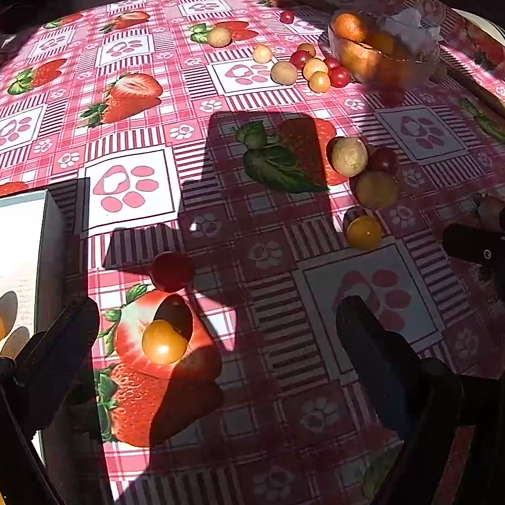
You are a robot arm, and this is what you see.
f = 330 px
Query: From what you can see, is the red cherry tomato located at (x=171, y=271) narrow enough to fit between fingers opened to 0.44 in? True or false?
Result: False.
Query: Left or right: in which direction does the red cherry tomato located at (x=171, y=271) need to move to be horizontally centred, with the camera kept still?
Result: Right.
